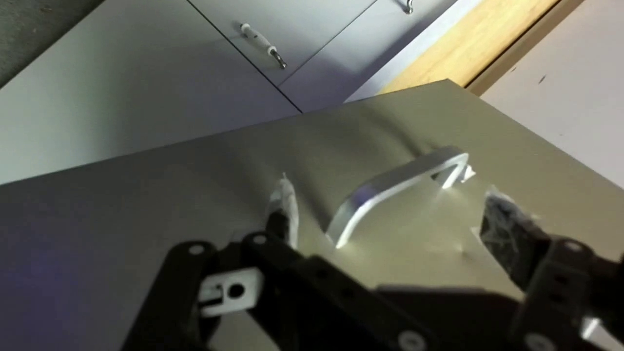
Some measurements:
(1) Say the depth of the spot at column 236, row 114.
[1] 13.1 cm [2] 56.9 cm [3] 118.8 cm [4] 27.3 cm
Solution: 2
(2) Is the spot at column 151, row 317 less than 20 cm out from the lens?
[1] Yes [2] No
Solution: 1
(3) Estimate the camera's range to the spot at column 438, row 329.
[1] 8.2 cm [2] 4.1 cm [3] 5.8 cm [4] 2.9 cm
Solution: 1
